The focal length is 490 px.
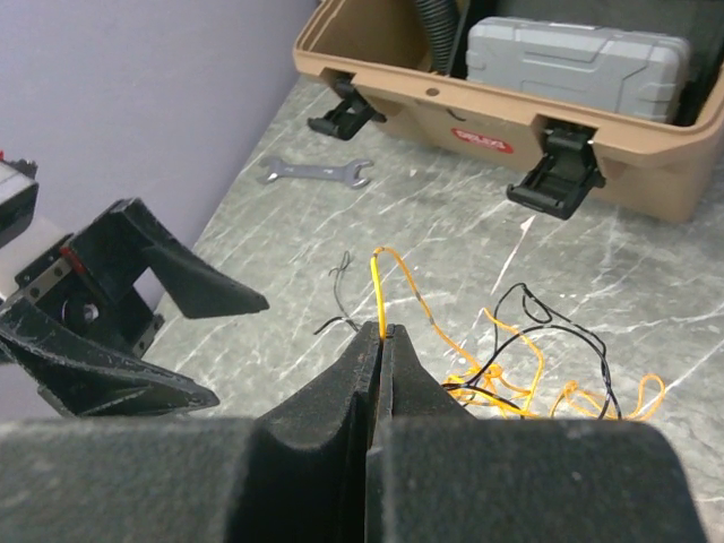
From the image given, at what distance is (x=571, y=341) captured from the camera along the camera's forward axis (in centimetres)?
45.7

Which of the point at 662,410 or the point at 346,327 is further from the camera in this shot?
the point at 346,327

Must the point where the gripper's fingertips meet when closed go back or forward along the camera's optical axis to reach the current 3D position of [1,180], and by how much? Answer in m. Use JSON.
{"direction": "forward", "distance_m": 0.133}

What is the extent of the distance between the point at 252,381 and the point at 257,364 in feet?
0.07

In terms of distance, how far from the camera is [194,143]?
0.81m

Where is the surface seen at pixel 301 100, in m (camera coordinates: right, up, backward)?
(-0.099, 0.284, -0.823)

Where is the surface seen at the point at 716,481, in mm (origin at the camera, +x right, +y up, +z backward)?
(278, -165, -360)

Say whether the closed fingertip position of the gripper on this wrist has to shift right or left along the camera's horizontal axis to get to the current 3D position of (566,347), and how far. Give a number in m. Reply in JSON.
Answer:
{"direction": "right", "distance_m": 0.190}

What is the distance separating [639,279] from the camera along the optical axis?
0.44 metres

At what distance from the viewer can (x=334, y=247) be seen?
66.5 cm

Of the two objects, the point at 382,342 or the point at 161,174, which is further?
the point at 161,174

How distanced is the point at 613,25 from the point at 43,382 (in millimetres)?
553

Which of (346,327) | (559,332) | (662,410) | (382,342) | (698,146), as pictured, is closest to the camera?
(382,342)

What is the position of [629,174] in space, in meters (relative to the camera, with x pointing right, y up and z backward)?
(0.223, 0.080, -0.389)

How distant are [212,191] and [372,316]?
429mm

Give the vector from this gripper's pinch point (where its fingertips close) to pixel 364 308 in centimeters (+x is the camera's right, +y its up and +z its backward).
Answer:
(-0.2, -2.7, -45.3)

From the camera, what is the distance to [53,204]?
0.71 metres

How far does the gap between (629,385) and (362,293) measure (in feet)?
1.03

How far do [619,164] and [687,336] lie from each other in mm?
169

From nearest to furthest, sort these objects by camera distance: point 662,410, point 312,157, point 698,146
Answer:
point 698,146 < point 662,410 < point 312,157

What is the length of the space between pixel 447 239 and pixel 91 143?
1.694 ft

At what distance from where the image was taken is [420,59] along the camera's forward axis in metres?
0.68

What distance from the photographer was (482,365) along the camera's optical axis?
0.50m

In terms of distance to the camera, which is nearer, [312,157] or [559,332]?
[559,332]

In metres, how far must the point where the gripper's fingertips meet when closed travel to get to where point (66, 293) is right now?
0.26

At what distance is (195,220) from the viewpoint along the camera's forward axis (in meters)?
0.86

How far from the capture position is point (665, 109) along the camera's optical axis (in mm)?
376
